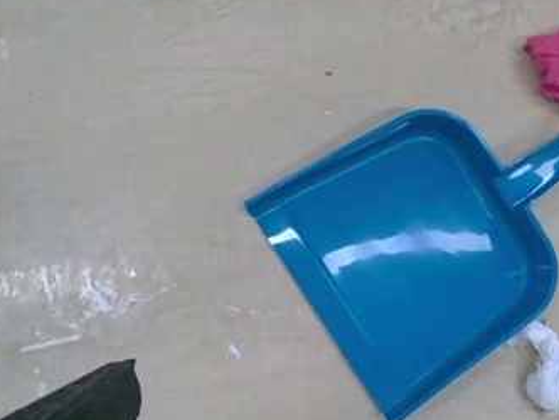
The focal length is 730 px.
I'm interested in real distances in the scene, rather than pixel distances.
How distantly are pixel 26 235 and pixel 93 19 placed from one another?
106 mm

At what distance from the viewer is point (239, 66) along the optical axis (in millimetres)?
363

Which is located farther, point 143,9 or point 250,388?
point 143,9

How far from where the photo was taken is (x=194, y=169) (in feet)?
1.167

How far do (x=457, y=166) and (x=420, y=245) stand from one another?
0.044 meters

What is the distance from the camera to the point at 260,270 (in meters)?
0.350

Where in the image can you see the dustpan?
(406, 252)

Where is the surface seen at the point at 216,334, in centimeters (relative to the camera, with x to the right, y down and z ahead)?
(-2.8, 5.9, 34.5)

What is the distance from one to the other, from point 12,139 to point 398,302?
0.194 metres

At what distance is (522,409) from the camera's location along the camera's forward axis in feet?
1.128

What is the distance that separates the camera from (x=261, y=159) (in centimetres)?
35.7

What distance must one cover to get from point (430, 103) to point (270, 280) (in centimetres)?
12.0

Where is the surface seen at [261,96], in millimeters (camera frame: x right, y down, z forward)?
(-7, -54, 362)

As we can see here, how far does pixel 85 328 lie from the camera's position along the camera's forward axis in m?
0.344

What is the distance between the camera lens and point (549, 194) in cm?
36.0

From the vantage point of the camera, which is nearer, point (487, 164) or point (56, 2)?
point (487, 164)

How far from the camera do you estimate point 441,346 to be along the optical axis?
13.57 inches
